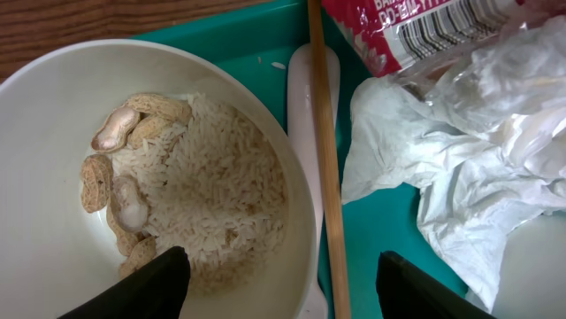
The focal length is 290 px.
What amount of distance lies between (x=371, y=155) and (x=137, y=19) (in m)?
0.121

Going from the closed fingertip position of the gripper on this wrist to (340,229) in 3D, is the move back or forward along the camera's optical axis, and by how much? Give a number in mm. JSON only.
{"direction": "forward", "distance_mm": 27}

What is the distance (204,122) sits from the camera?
12.0cm

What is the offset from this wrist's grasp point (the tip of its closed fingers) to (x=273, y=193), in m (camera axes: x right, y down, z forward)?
(-0.003, -0.020, 0.025)

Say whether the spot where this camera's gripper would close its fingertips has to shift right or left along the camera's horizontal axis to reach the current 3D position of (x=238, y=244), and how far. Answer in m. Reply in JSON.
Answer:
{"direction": "left", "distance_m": 0.019}

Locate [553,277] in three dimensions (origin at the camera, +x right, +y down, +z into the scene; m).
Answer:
(0.101, 0.044, 0.107)

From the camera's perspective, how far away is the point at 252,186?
121 mm

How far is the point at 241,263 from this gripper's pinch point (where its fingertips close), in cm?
4.0

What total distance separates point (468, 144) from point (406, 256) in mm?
58

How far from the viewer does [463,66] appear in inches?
2.80

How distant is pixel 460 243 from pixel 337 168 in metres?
0.060

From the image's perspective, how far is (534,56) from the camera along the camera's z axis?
2.43 inches

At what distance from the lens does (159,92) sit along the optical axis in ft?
0.387

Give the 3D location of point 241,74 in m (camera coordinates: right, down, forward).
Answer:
(-0.019, -0.038, 0.129)

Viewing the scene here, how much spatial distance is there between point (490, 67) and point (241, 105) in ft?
0.253

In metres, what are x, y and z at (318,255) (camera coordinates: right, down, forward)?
(0.016, 0.044, 0.133)

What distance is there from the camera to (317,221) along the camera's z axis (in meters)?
0.125

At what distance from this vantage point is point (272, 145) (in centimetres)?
11.3

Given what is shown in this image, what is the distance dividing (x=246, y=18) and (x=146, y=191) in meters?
0.085

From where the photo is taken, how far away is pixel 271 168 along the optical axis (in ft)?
0.388

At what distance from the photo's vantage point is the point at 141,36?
0.115 metres

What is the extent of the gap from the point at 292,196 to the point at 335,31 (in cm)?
6.9
